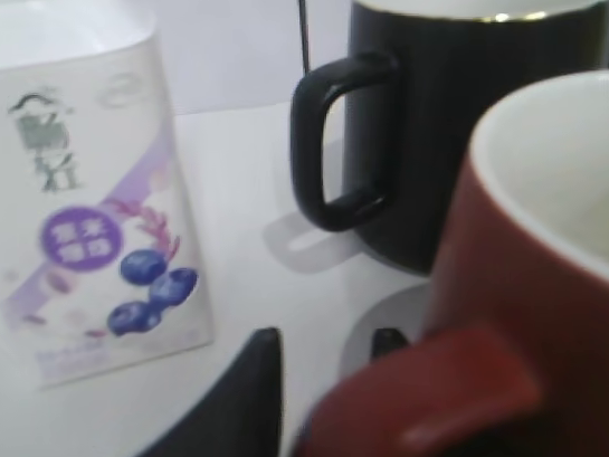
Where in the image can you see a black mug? x=446, y=104
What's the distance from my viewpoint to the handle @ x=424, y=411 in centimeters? Roughly 7.0cm from the viewpoint.
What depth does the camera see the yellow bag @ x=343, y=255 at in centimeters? I can't answer that: there isn't a yellow bag in the photo.
